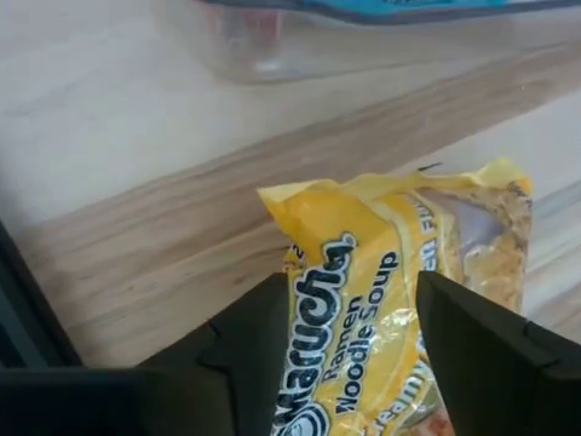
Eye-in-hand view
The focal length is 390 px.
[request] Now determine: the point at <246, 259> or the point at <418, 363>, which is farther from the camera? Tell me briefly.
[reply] The point at <246, 259> is the more distant one.
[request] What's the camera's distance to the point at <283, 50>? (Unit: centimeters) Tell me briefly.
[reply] That's 16.3 cm.
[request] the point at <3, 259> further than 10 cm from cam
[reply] yes
